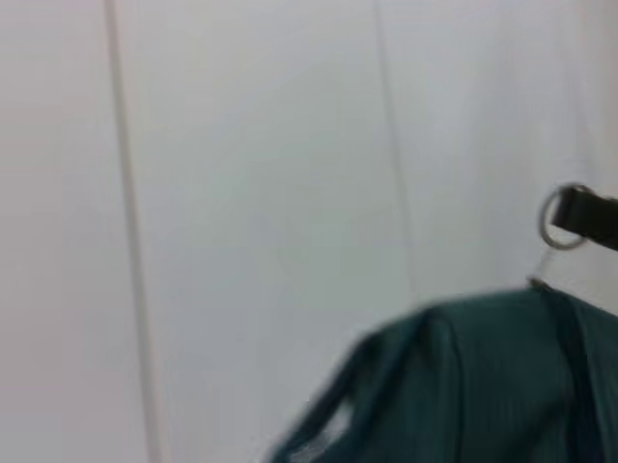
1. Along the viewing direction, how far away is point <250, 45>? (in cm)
60.7
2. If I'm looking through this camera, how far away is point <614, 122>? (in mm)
1423
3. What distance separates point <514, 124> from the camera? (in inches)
40.2
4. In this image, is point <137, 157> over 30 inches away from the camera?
no
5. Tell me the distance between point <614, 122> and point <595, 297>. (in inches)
19.9
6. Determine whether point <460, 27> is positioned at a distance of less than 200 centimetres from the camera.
yes
